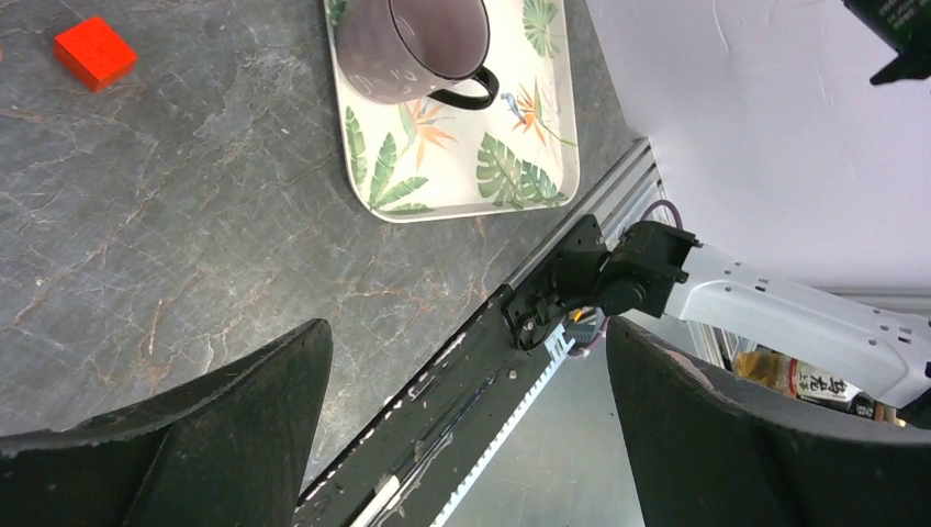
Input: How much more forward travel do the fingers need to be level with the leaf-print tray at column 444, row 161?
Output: 270 millimeters
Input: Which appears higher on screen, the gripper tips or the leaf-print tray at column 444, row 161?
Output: the leaf-print tray at column 444, row 161
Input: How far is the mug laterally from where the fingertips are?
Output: left 25 millimeters
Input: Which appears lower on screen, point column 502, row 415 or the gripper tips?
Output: point column 502, row 415
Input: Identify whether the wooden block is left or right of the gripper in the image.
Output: left
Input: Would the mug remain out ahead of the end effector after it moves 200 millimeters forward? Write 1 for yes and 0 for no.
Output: 1
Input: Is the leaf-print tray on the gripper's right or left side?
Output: left
